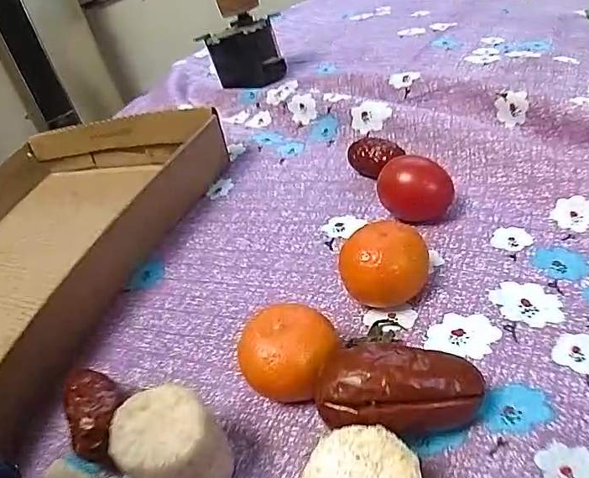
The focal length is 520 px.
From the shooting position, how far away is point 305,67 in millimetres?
446

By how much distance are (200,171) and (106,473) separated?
7.01 inches

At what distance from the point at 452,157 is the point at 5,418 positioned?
0.238 metres

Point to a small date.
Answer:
[374, 155]

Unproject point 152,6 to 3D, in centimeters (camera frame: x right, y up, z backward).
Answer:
(-54.2, 91.2, -177.7)

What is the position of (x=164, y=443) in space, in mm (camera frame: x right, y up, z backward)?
(-37, -54, -132)

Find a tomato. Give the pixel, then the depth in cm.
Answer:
(414, 189), 21.3 cm

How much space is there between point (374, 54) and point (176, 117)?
197mm

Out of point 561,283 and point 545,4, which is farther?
point 545,4

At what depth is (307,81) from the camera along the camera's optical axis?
1.287ft

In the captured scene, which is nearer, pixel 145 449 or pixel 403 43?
pixel 145 449

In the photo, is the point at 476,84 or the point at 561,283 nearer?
the point at 561,283

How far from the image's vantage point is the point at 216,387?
0.181 m

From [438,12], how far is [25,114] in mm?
1972

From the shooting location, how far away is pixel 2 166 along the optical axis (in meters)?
0.377

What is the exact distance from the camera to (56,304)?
20.7 cm

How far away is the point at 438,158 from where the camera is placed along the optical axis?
0.258 metres

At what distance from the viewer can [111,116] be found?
1.962m

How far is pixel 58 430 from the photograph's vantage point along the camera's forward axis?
18.9cm
